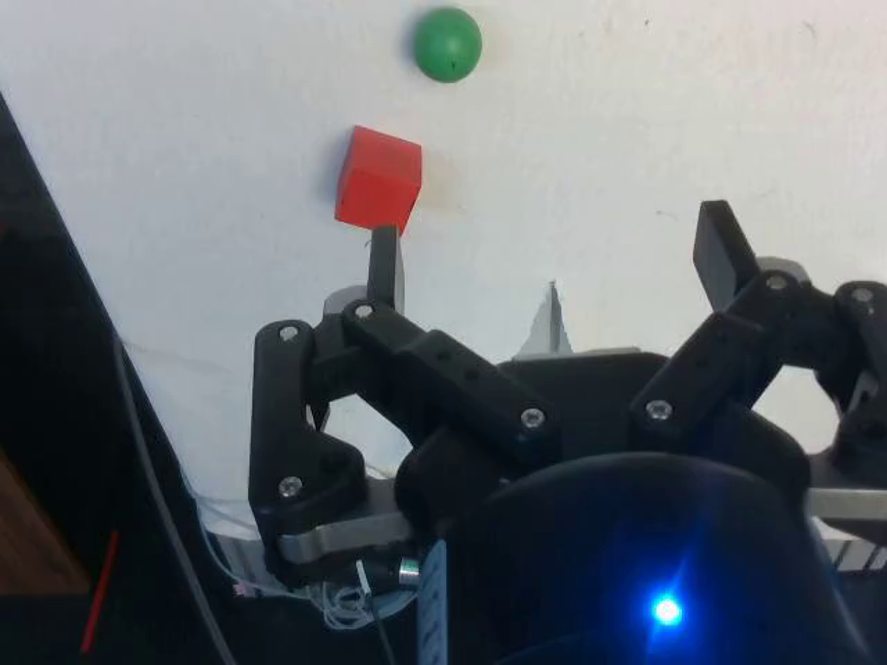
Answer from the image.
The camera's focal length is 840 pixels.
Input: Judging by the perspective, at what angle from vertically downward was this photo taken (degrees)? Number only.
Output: 45
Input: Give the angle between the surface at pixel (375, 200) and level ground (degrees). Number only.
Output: 2
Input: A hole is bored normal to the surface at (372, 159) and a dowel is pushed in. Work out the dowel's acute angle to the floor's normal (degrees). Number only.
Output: 88
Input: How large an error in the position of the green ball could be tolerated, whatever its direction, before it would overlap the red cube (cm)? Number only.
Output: 7
